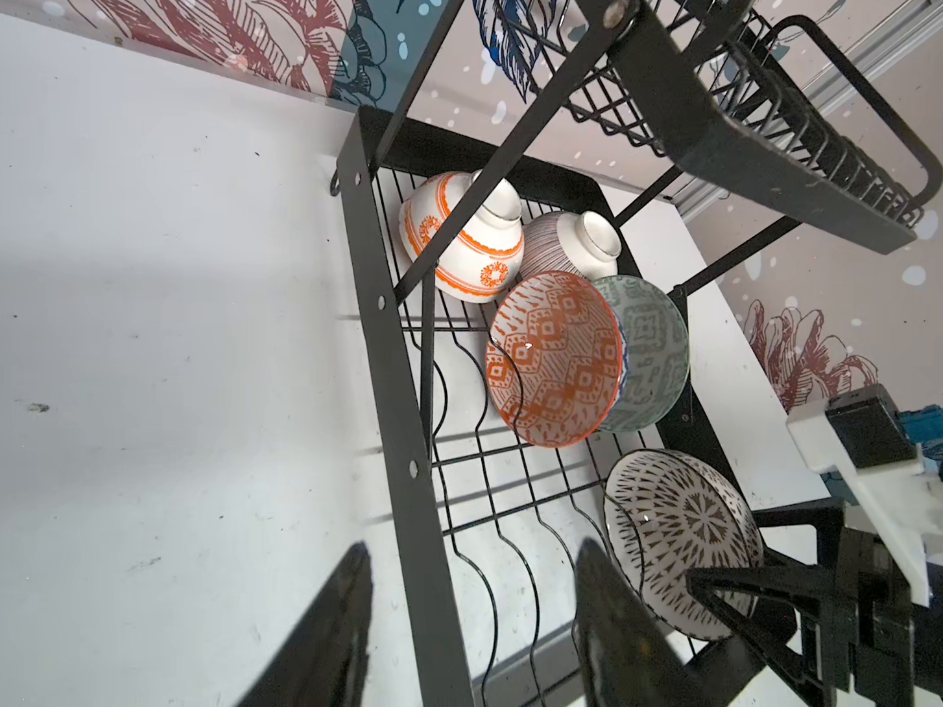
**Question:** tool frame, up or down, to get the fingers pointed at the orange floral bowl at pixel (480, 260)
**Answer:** Down.

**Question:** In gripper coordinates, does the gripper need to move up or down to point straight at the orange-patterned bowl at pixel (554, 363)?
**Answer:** Down.

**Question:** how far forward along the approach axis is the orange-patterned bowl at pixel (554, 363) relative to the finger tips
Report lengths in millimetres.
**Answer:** 234 millimetres.

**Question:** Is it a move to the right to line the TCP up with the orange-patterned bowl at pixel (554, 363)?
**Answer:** Yes.

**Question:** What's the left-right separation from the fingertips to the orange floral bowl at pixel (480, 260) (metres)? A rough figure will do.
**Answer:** 0.01 metres to the right.

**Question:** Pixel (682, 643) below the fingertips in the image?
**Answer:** Yes.

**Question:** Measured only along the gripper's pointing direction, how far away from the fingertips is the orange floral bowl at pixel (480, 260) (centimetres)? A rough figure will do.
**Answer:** 25 centimetres.

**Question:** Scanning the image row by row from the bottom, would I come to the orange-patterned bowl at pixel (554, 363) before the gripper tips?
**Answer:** No.

